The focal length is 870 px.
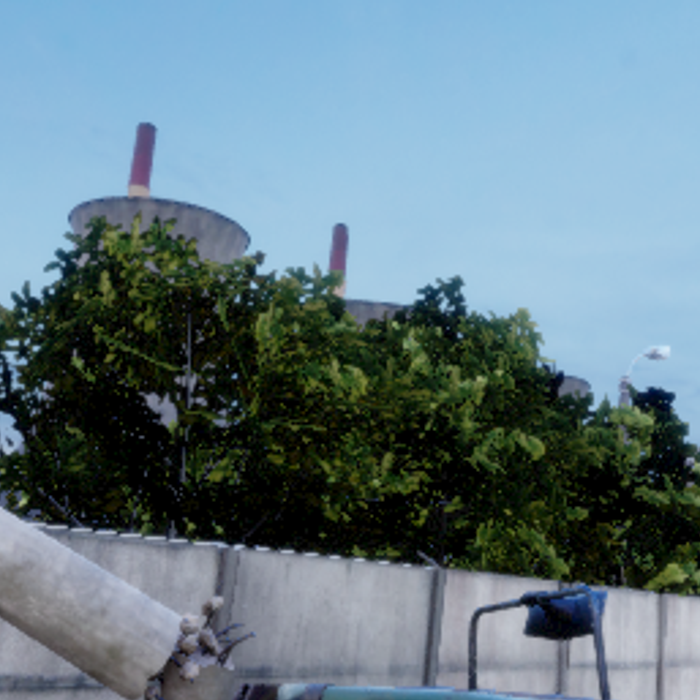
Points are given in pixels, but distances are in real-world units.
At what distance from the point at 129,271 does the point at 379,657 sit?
4.57 m

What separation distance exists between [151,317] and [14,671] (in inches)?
187

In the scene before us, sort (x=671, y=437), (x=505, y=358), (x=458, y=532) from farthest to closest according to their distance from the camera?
(x=671, y=437) → (x=458, y=532) → (x=505, y=358)

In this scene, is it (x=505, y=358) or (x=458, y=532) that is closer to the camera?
(x=505, y=358)

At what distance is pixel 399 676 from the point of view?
26.7ft

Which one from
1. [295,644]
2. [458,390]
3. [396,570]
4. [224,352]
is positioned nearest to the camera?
[295,644]

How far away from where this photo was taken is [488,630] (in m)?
9.63

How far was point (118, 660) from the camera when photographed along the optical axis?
4.33 m

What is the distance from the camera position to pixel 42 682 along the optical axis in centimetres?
515

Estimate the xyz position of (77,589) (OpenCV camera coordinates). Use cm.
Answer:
(-142, 124, 431)

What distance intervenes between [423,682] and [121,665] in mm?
4711

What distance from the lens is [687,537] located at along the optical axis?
1949 cm

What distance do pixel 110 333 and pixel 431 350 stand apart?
507 centimetres

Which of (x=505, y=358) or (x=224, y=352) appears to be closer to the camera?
(x=224, y=352)

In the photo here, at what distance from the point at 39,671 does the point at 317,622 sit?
2.70 metres

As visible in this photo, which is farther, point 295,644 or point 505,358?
point 505,358

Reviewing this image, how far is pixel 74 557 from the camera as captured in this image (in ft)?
14.6

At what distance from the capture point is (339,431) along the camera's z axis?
400 inches

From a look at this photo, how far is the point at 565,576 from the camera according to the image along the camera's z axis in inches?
482

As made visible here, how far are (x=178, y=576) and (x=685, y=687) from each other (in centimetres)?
1015

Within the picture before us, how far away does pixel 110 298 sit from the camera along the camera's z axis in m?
10.4

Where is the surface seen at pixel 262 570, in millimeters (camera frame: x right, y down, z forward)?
(-729, 1730, 6808)

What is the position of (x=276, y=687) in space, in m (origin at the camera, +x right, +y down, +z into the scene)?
(-0.46, 1.95, 5.04)
